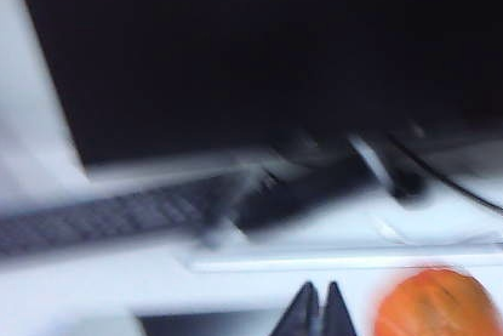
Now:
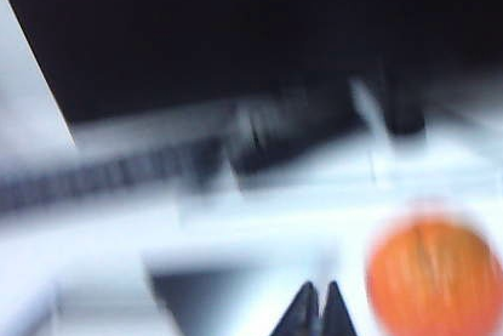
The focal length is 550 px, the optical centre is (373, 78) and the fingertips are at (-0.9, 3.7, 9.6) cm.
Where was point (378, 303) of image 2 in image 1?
out of view
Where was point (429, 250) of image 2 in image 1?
[433, 302]
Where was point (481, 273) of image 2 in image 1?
[487, 329]
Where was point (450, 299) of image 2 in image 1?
out of view
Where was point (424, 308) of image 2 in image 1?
out of view
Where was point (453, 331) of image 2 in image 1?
out of view
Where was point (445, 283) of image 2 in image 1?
[451, 335]
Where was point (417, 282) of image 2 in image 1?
[422, 331]
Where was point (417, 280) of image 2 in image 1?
[422, 330]
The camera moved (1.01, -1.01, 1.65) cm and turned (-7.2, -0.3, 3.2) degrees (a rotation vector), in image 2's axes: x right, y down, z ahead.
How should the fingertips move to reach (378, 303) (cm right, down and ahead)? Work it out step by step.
Match in image 1: out of view, so can't triangulate
Estimated depth ~ 26.4 cm
Right of the camera = (x - centre x) * depth / focal length = (378 - 373) * 26.4 / 550 = 0.2 cm
Down from the camera = (y - centre y) * depth / focal length = (303 - 78) * 26.4 / 550 = 10.8 cm
From the fingertips = (right, down, depth) - fingertips = (0.2, 10.8, 26.4) - (-0.9, 3.7, 9.6) = (1.1, 7.1, 16.8) cm
Is that point where the fingertips would close? no
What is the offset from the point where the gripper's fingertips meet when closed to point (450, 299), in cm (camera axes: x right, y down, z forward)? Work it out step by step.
Match in image 1: out of view, so can't triangulate
Estimated depth ~ 25.0 cm
Right of the camera = (x - centre x) * depth / focal length = (450 - 373) * 25.0 / 550 = 3.5 cm
Down from the camera = (y - centre y) * depth / focal length = (299 - 78) * 25.0 / 550 = 10.0 cm
From the fingertips = (right, down, depth) - fingertips = (3.5, 10.0, 25.0) - (-0.9, 3.7, 9.6) = (4.4, 6.3, 15.4) cm
Is that point where the fingertips would close? no
